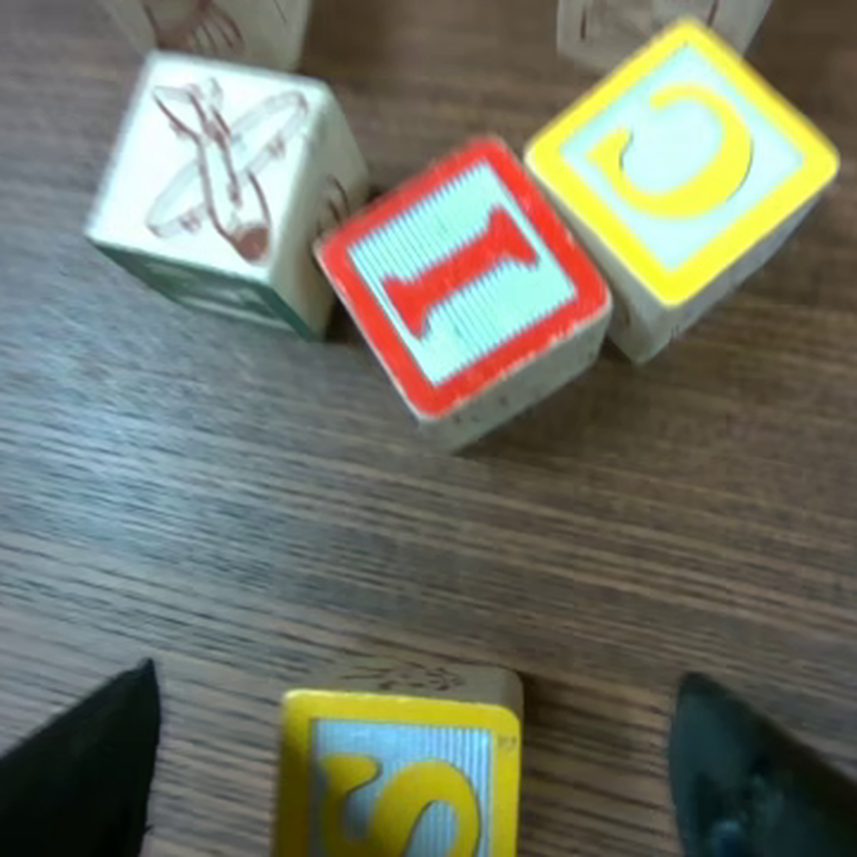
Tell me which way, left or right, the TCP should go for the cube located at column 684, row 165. Right.
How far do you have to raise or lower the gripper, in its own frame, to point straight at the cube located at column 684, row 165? 60 mm up.
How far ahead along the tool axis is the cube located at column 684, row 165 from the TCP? 35 mm.
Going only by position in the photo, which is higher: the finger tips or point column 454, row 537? Point column 454, row 537.
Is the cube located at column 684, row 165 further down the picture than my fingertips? No.
